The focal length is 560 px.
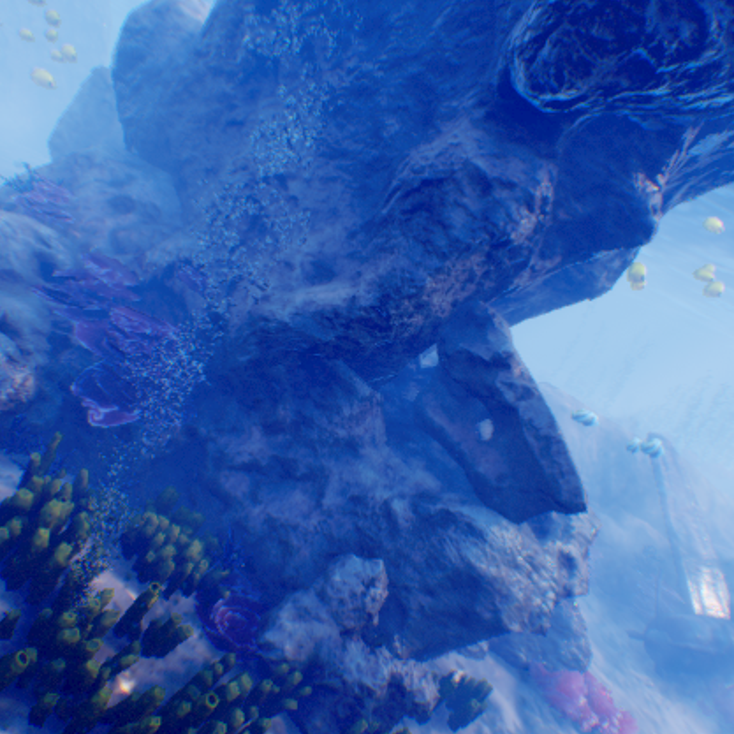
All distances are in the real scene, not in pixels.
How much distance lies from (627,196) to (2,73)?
4013 cm

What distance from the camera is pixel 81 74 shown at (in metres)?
38.6

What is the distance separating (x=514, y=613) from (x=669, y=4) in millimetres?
7390

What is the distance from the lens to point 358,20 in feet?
29.9

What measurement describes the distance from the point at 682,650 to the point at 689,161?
11759mm

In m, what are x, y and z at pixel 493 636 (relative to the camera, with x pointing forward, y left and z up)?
(10.23, -2.32, -4.90)

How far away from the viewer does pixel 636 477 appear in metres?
20.4

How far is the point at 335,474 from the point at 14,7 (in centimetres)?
4032

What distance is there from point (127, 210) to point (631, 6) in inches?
393

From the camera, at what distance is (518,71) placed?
6.51 m

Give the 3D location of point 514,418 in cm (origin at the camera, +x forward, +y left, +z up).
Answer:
(804, -213, -73)

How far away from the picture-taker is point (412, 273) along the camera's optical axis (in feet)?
24.5

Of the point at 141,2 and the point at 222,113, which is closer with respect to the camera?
the point at 222,113

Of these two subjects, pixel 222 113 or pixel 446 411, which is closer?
pixel 446 411

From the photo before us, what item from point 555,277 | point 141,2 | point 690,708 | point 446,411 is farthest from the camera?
point 141,2

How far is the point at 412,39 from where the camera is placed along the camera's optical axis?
8.56 meters

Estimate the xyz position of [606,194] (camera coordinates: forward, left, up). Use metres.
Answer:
(8.06, -3.47, 2.50)

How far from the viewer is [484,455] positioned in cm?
843

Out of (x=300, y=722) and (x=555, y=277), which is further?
(x=555, y=277)

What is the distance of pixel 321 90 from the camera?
9.46m

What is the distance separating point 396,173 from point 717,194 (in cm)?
1898

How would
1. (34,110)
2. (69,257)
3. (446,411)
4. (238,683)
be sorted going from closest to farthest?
(238,683)
(446,411)
(69,257)
(34,110)

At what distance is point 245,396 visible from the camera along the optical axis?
8.92 metres
